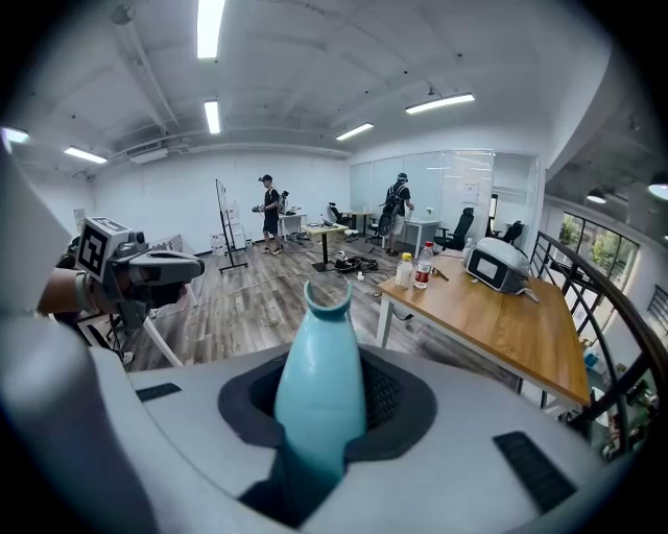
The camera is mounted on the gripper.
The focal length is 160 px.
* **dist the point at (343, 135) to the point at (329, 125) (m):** 1.29
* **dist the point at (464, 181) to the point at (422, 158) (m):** 1.23
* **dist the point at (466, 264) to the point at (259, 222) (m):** 4.91
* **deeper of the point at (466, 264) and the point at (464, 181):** point at (464, 181)
